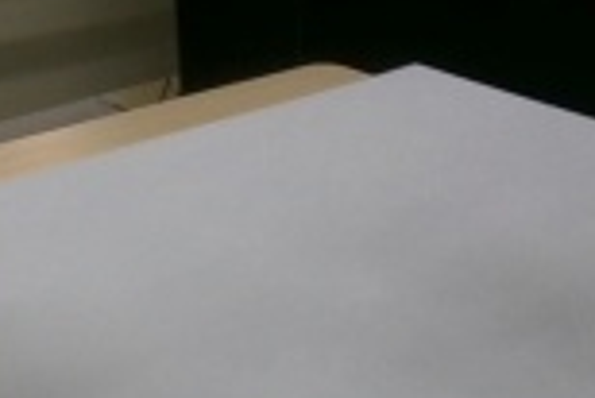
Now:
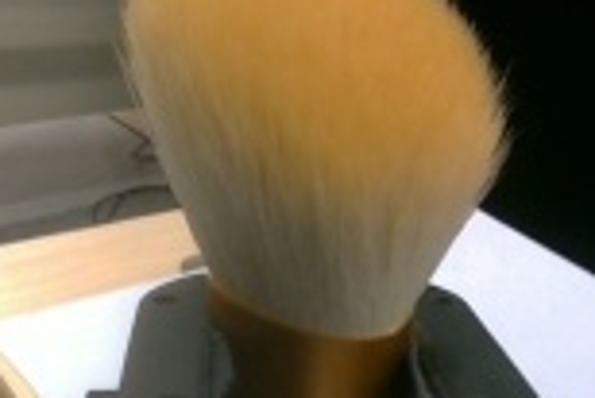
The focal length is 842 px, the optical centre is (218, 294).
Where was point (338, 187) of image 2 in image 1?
moved
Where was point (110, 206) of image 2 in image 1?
hidden
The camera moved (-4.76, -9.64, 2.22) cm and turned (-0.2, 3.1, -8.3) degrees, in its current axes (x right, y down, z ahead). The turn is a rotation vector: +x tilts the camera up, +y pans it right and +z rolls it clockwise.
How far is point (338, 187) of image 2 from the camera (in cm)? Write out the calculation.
Match in image 1: it moved, so can't triangulate
Estimated depth ≈ 7.5 cm
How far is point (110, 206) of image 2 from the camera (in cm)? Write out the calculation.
Match in image 1: hidden, so can't triangulate
Estimated depth ≈ 212.1 cm
